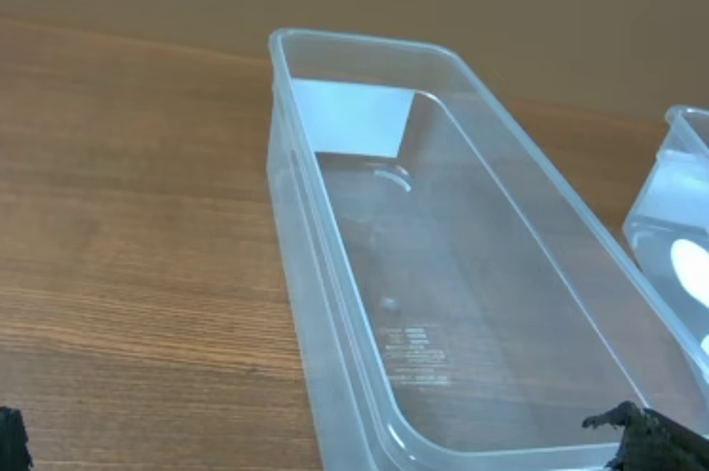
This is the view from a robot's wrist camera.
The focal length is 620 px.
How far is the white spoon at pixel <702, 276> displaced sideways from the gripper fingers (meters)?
Probably 0.263 m right.

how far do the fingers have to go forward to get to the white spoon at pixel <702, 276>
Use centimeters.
Looks like 29.6 cm.

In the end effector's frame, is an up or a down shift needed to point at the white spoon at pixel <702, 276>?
You'd move down.

